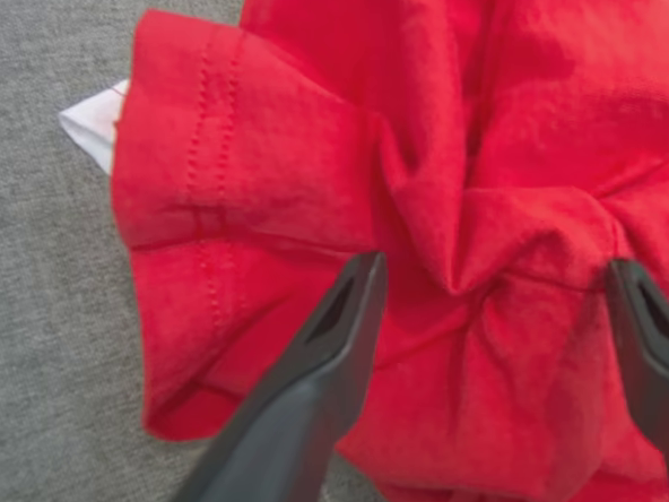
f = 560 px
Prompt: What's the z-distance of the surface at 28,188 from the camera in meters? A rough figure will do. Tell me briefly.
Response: Its depth is about 0.14 m.

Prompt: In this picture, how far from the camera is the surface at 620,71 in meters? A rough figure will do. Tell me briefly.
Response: I'd say 0.11 m.

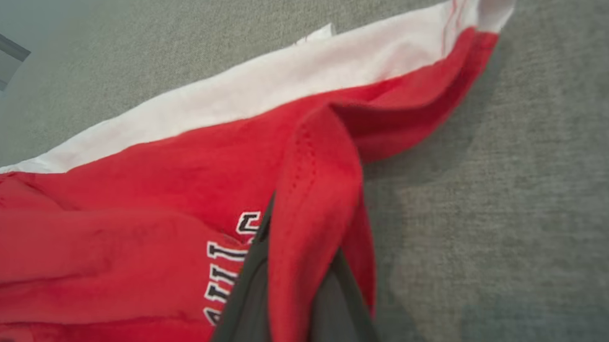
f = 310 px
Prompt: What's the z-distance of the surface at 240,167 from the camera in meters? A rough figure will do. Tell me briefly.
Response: Its depth is about 0.12 m.

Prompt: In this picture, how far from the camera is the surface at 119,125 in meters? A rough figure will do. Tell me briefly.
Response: I'd say 0.17 m.

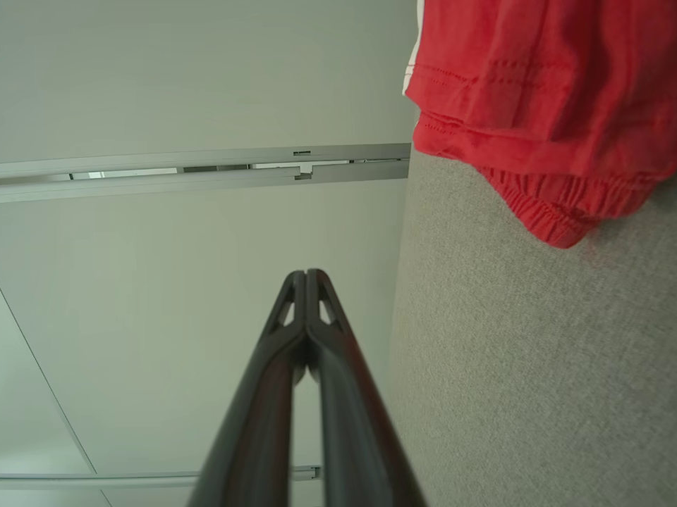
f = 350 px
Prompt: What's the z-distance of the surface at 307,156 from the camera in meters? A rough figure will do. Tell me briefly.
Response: Its depth is about 0.63 m.

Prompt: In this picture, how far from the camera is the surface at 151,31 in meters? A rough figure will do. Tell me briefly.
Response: I'd say 0.50 m.

